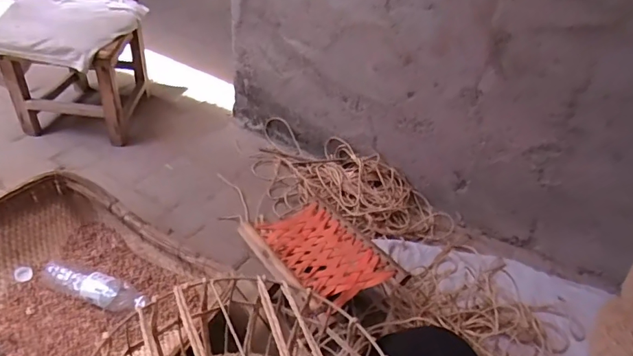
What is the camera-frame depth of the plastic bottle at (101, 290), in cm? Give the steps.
Edges: (45, 266), (144, 306)
Physical size parallel to the image plane ≈ 21.9 cm
Size in the image = √((144 − 45)² + (306 − 266)²) = 107 px
Focal length ≈ 470 px
Depth = focal length × physical size / size in the image = 470 × 21.9 / 107 = 96.2 cm
